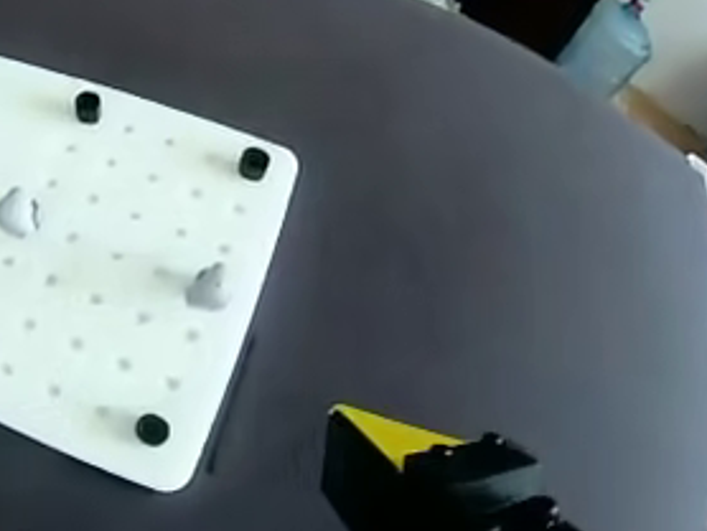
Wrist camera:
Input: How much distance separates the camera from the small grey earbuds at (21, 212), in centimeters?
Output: About 16.0cm.
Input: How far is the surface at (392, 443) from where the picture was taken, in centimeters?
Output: About 9.5cm.
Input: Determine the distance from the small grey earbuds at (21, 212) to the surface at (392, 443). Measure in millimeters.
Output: About 148mm.
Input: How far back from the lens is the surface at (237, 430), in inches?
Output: About 7.9in.
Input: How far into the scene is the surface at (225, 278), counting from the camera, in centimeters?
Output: About 21.2cm.
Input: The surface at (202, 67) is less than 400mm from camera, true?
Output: Yep.
